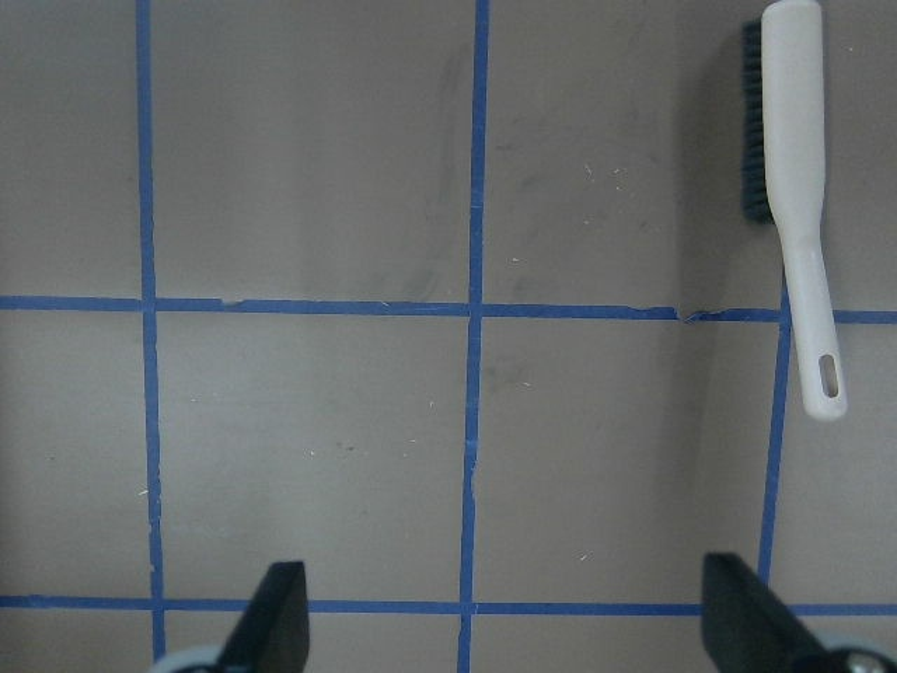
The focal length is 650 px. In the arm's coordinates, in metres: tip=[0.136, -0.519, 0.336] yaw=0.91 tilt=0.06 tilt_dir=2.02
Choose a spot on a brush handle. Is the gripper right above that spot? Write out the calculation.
Brush handle: at (820, 370)
Going straight down, the gripper lands at: (460, 391)
Error right in the image: about 0.228 m
Error up in the image: about 0.018 m
Image right, in the arm's axes = (cos(yaw), sin(yaw)) = (cos(0.91), sin(0.91)) = (0.614, 0.790)
Image up, in the arm's axes = (-sin(yaw), cos(yaw)) = (-0.790, 0.614)
Move = error right * image right + error up * image up = 0.228 * (0.614, 0.790) + 0.018 * (-0.790, 0.614) = (0.126, 0.191) m
Target = tip + move = (0.136, -0.519) + (0.126, 0.191) = (0.262, -0.328) m
Length of the move = sqrt(0.126^2 + 0.191^2) = 0.229 m
Lined up (within 0.02 m)? 0.229 >= 0.02, so no
